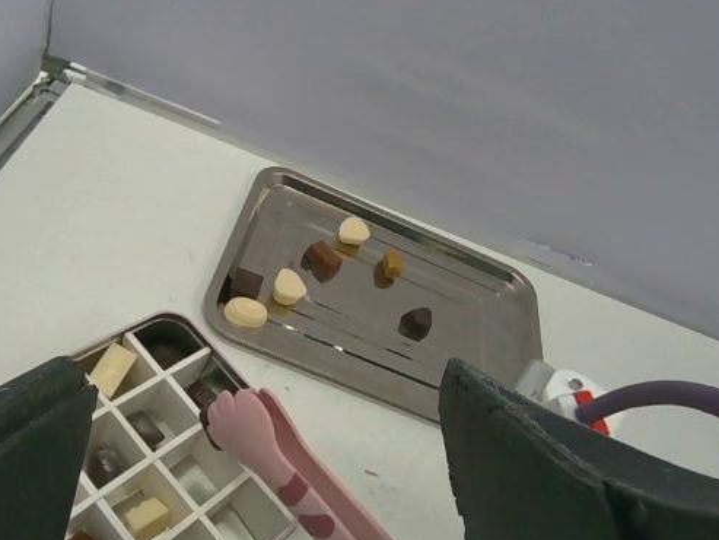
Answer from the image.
What is the depth value of the point at column 53, row 120?
Answer: approx. 636 millimetres
Tell me the distance from the viewpoint to the point at column 15, row 231.
Answer: approx. 521 millimetres
For this image, determine the depth of the point at column 331, row 47.
Answer: approx. 693 millimetres
Looking at this photo, what's the depth of the point at column 362, row 297?
Answer: approx. 647 millimetres
Checking: how far is the point at column 541, row 393 from the point at column 474, row 302?
Answer: approx. 451 millimetres
Say the depth of the point at column 700, row 143.
Answer: approx. 739 millimetres
Distance of the point at column 541, row 393 from the lens?
Answer: approx. 268 millimetres
